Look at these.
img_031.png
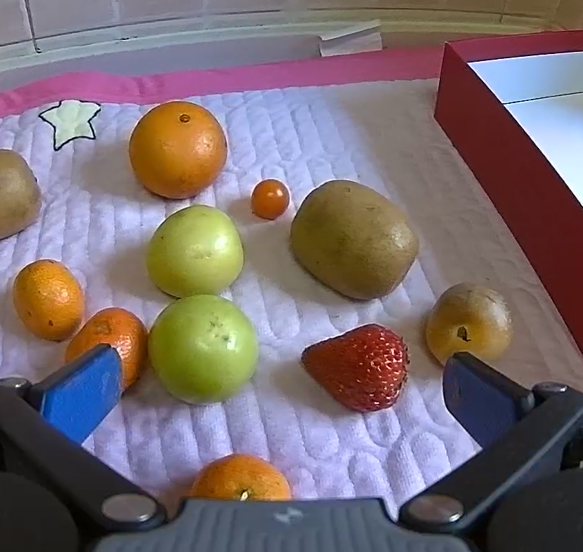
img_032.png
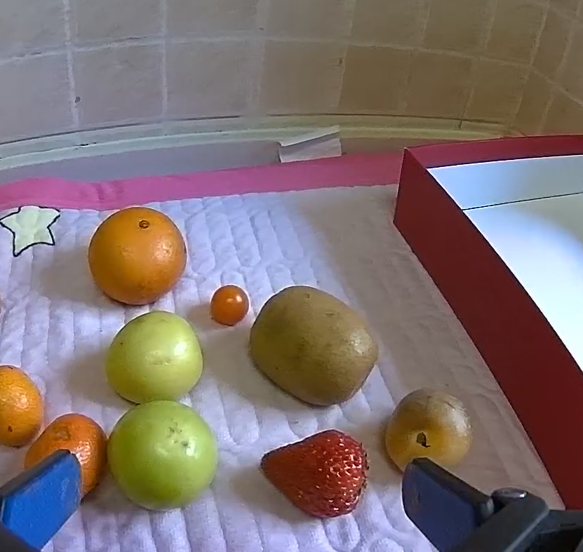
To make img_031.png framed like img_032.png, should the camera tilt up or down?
up
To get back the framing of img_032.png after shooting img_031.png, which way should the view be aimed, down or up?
up
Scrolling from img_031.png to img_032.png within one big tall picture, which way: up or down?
up
